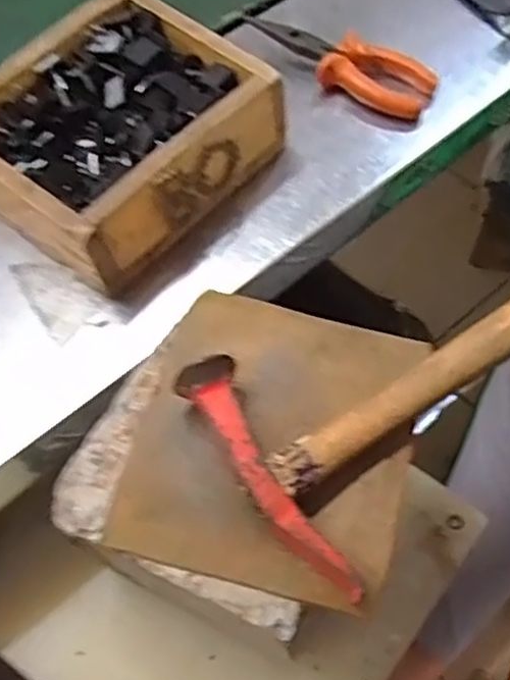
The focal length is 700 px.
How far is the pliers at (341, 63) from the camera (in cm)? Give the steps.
Opposite edges: (244, 20), (431, 101)
Real size across the view ≈ 15.8 cm
Apparent size = √((431 − 244)² + (101 − 20)²) = 204 px
Distance = focal length × real size ÷ apparent size = 700 × 15.8 ÷ 204 = 54.2 cm
